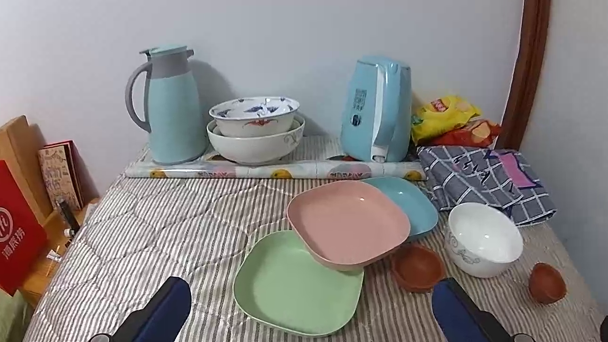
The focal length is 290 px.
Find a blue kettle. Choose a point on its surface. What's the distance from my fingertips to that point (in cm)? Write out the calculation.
Where the fingertips would meet: at (311, 272), depth ≈ 13.1 cm
Blue kettle: at (377, 107), depth ≈ 48.6 cm
Forward = object depth - fingertip depth = 48.6 - 13.1 = 35.5 cm
Right of the fingertips ≈ 11.6 cm
Down from the fingertips ≈ -19.2 cm
Distance = sqrt(forward^2 + right^2 + down^2) = sqrt(35.5^2 + 11.6^2 + (-19.2)^2) = 42.0 cm
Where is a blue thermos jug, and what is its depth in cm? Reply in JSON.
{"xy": [171, 105], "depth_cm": 48.8}
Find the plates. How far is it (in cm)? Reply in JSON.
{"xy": [418, 268], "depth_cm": 35.2}
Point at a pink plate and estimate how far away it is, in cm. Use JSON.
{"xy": [347, 221], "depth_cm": 38.7}
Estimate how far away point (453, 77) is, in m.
0.609
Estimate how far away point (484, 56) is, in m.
0.573
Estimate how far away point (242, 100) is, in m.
0.602
